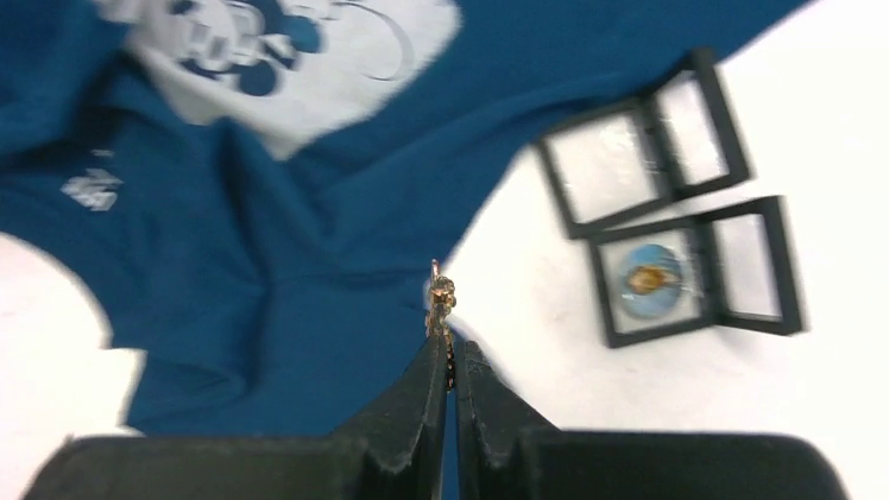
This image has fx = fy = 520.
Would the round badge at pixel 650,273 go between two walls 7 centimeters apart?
Yes.
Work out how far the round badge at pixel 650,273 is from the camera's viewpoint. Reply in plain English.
Around 30.2 centimeters.
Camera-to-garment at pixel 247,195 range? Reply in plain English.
Around 28.1 centimeters.
